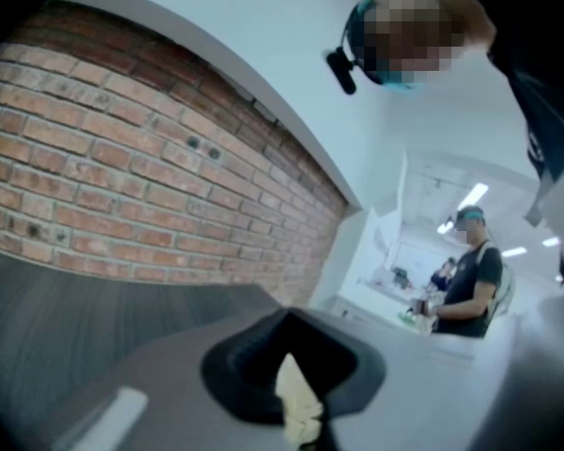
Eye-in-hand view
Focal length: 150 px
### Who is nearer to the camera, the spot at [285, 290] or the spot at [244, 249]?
spot at [244, 249]

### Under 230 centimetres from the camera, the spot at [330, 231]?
yes

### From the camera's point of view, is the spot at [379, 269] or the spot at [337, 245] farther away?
spot at [379, 269]

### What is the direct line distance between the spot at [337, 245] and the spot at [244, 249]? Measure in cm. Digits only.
78.2

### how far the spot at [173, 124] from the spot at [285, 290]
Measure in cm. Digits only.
89.0

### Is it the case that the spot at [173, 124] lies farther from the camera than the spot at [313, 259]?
no

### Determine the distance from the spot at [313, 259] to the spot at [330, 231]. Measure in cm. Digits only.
23.2

